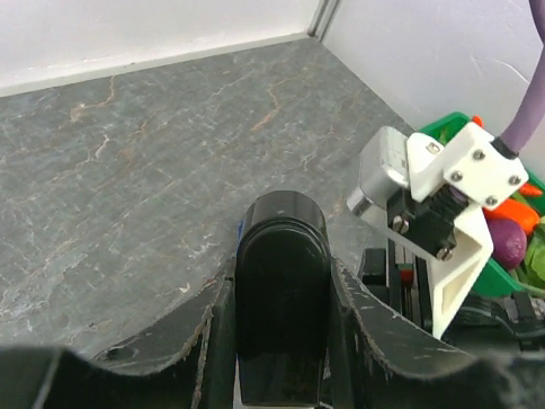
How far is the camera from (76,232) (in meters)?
0.47

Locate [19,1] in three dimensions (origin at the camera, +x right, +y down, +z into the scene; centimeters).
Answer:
(-28.8, -23.1, 51.5)

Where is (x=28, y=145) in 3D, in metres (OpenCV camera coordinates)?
(-0.280, -0.067, 0.517)

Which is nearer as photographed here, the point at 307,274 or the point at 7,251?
the point at 307,274

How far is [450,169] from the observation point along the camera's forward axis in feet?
0.43

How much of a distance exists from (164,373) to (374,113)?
0.76 metres

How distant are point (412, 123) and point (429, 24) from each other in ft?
0.58

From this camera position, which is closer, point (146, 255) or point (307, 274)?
point (307, 274)

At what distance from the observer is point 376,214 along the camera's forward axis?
161 millimetres

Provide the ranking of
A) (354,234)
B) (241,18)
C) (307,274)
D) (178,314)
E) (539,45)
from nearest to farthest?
(178,314) → (307,274) → (354,234) → (539,45) → (241,18)

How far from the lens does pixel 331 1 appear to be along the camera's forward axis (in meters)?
0.85

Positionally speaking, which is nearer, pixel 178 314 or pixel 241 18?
pixel 178 314

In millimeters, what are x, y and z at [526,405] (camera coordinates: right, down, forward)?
(20, 16, 34)

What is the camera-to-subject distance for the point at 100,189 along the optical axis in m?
0.51

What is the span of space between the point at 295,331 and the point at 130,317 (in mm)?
344

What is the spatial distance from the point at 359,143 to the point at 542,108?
58.9 centimetres

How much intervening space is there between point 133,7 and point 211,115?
176mm

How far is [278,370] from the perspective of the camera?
133mm

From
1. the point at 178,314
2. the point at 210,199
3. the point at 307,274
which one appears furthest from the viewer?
the point at 210,199

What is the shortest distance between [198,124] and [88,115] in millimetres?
141

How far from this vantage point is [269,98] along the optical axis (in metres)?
0.71

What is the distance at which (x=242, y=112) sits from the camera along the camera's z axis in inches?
26.27

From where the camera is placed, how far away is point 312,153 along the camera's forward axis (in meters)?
0.66
